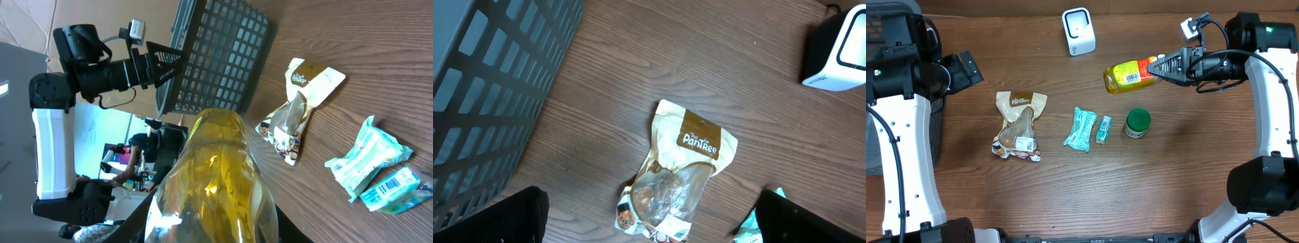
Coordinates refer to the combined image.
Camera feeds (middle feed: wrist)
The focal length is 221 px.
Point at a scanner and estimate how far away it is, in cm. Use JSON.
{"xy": [838, 50], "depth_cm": 34.7}
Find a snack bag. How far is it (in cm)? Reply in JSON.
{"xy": [680, 178], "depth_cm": 33.5}
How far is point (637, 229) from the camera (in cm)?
33.5
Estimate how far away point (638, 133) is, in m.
0.372
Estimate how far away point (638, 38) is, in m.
0.379
